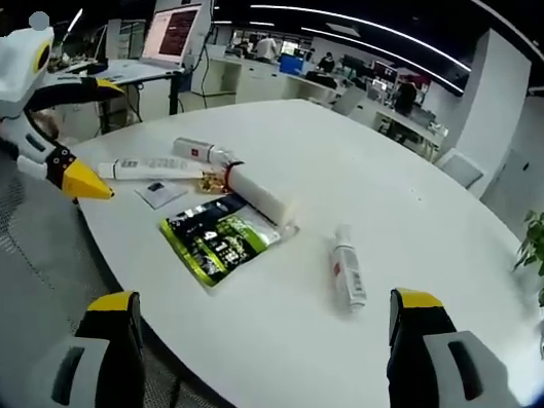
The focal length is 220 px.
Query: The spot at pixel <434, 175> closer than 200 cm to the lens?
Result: Yes
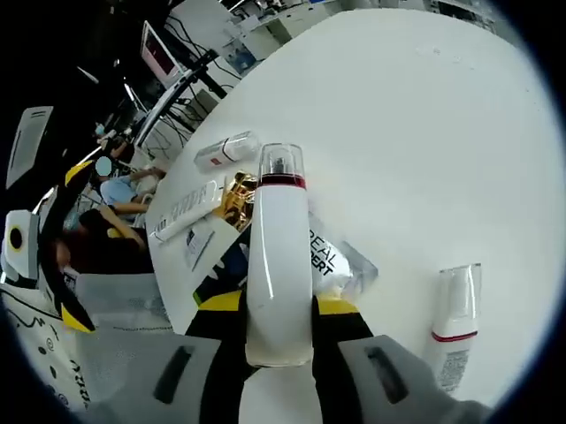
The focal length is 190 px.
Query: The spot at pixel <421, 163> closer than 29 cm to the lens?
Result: Yes
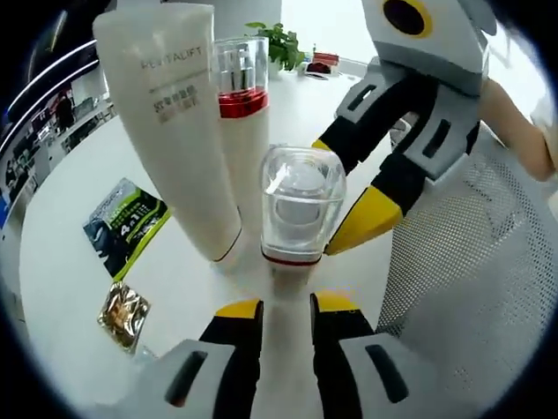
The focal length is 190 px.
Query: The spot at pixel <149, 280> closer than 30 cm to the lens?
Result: Yes
